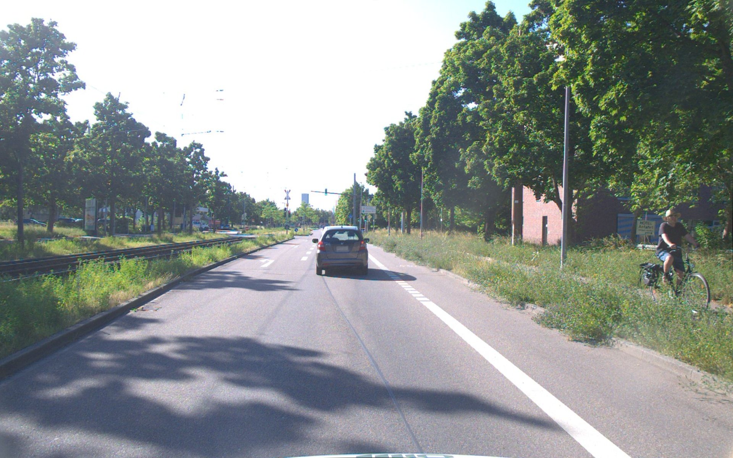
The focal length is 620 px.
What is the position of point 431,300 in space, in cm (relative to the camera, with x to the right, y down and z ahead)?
(125, 151, 1300)

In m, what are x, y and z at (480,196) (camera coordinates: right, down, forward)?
(6.90, -1.76, 39.31)

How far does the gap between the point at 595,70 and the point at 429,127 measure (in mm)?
23449

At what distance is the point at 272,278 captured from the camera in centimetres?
1821

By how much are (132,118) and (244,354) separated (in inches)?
1414

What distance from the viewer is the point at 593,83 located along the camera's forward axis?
41.5 ft

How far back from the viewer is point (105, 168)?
38.9 m

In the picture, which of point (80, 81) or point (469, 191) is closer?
point (80, 81)

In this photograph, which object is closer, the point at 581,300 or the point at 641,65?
the point at 581,300

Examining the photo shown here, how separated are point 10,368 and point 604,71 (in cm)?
1137

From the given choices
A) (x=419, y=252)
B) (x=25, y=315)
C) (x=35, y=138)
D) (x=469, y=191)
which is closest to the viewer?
(x=25, y=315)

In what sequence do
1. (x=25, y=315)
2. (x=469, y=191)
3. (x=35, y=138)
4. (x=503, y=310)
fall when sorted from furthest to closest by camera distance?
(x=469, y=191)
(x=35, y=138)
(x=503, y=310)
(x=25, y=315)

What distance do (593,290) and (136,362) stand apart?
656 cm

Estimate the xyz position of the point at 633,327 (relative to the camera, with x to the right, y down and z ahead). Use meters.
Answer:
(3.48, 1.30, 8.22)

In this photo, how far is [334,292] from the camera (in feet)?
47.4

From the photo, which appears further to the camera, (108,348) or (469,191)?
(469,191)

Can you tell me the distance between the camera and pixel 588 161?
2311 centimetres

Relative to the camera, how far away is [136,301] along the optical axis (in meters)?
11.7

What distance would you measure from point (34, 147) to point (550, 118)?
77.7 ft

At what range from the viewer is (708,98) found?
12.1 meters

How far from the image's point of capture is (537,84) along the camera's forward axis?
72.6 feet

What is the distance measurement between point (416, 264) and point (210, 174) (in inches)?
2162

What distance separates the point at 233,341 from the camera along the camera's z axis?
26.8ft
